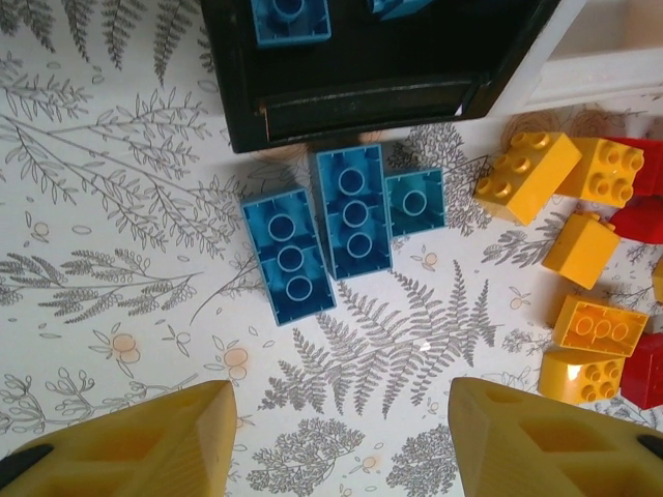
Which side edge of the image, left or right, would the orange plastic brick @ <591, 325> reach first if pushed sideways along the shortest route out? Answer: Right
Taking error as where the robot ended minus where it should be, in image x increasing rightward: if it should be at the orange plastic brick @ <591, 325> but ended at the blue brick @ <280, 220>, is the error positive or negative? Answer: Negative
